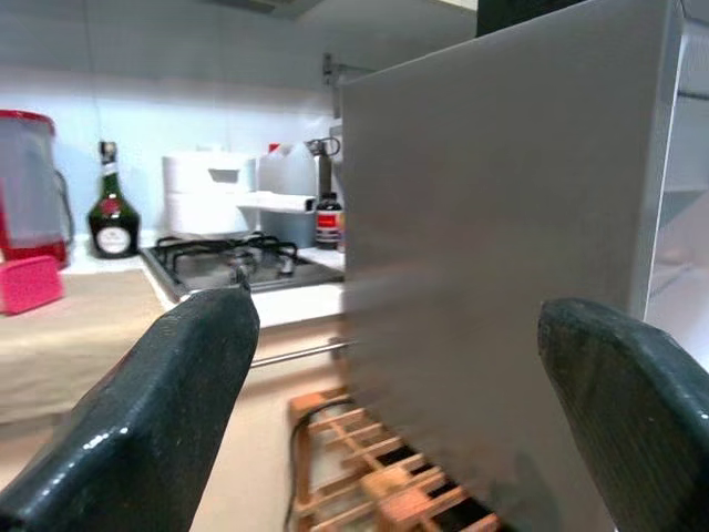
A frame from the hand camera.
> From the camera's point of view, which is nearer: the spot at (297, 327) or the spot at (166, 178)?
the spot at (297, 327)
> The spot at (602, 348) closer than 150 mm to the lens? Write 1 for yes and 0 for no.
1
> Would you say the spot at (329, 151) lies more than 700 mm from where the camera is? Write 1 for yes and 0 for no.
1
